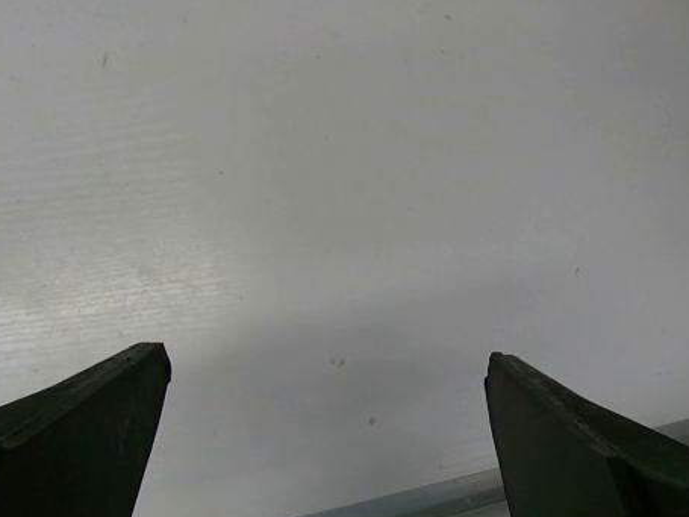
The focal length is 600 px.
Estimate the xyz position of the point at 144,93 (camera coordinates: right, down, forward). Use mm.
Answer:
(-111, -92, 337)

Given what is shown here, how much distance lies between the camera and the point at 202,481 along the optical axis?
12.70 inches

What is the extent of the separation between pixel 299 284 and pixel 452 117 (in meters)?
0.140

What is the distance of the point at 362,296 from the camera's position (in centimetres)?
35.0

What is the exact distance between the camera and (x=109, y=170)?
32.9 centimetres

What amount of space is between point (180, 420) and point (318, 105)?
0.197 m

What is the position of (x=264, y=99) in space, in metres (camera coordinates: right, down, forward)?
(-0.046, -0.091, 0.349)

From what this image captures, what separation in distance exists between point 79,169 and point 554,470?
302 millimetres

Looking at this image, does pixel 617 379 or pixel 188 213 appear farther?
pixel 617 379

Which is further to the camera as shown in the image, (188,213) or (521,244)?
(521,244)

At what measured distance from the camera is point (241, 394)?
1.085 feet

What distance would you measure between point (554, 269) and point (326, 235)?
14.8 cm

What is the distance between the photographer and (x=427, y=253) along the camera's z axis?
360 mm

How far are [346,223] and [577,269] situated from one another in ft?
0.502

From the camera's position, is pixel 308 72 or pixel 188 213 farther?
pixel 308 72

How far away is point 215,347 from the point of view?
33.1cm

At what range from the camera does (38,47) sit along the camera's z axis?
32.8 cm

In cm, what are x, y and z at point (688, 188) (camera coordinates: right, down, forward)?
(23.2, -4.7, 40.1)

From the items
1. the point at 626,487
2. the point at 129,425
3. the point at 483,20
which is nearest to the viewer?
the point at 626,487

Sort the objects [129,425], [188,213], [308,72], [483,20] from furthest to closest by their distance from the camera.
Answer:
[483,20] > [308,72] > [188,213] > [129,425]

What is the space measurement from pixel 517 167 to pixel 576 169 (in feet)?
0.136

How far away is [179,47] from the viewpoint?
34.3cm

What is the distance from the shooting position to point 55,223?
1.052ft
